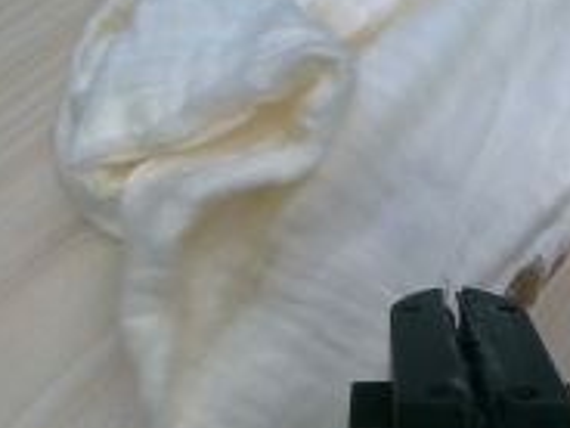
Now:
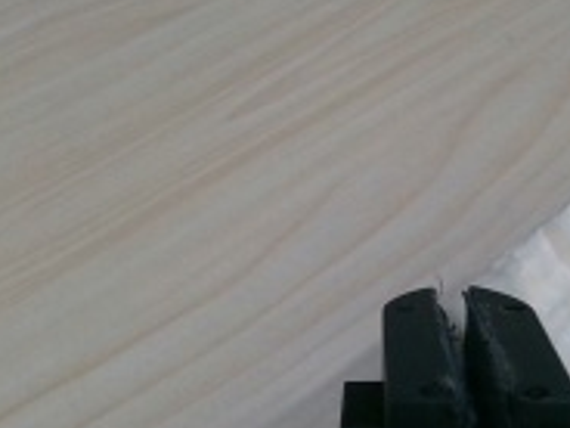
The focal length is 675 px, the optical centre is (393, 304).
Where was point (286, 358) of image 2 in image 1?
out of view
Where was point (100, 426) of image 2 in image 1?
out of view
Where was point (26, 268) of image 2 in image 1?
out of view
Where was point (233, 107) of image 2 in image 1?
out of view
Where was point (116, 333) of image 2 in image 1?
out of view
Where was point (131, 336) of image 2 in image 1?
out of view
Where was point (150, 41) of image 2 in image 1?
out of view
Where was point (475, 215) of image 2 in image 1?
out of view
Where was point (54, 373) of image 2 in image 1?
out of view
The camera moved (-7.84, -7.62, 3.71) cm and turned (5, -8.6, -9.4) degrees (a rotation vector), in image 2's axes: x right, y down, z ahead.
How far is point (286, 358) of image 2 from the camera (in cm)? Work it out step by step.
Match in image 1: out of view, so can't triangulate
Depth ≈ 18.0 cm
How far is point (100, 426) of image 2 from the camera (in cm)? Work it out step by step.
Match in image 1: out of view, so can't triangulate
Depth ≈ 17.0 cm
